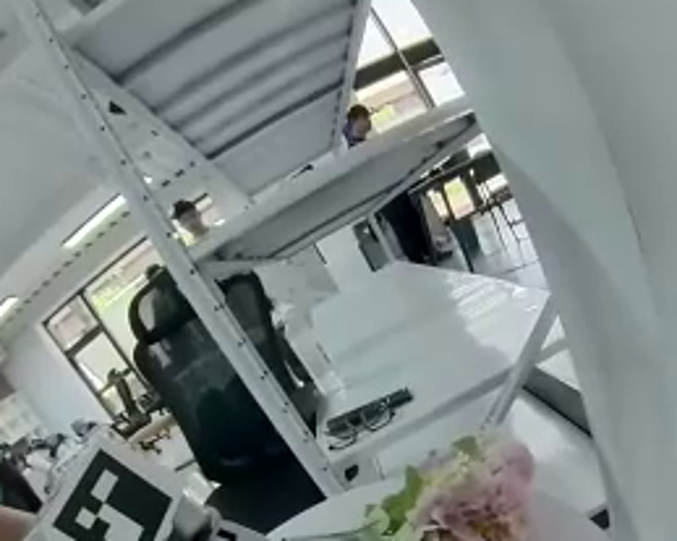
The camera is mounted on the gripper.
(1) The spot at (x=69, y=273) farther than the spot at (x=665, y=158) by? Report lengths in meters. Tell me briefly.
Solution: The gap is 4.14 metres.
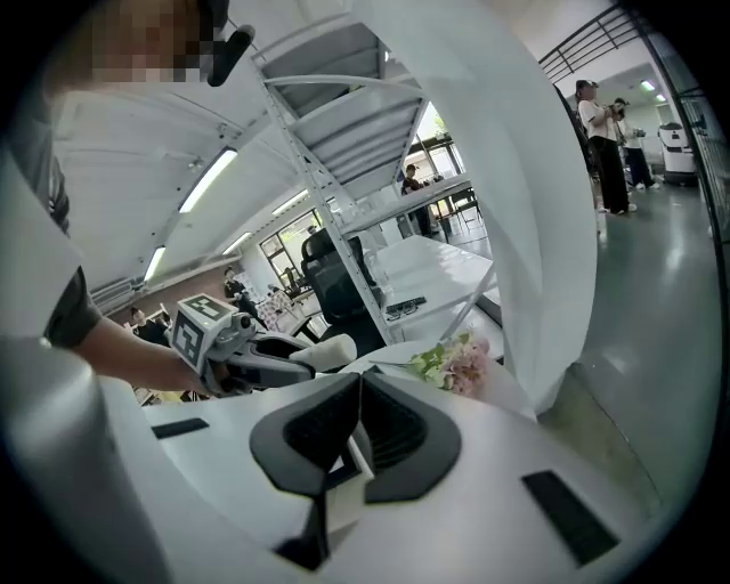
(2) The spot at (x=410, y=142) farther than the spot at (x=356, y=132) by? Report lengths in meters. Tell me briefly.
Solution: The gap is 0.26 metres.
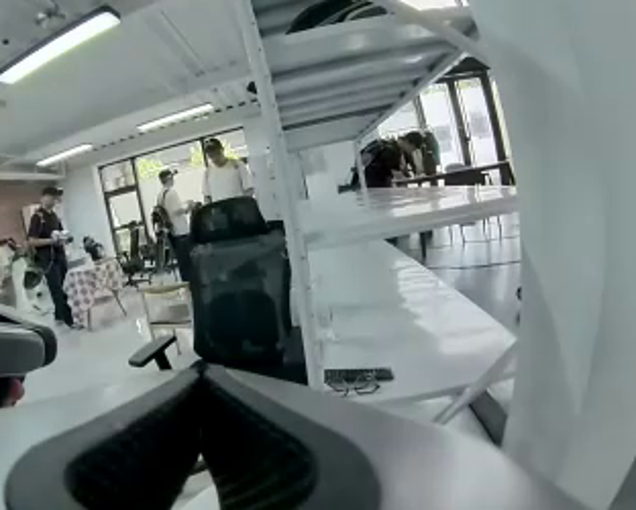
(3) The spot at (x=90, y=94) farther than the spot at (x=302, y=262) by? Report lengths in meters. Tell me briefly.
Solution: The gap is 2.18 metres.
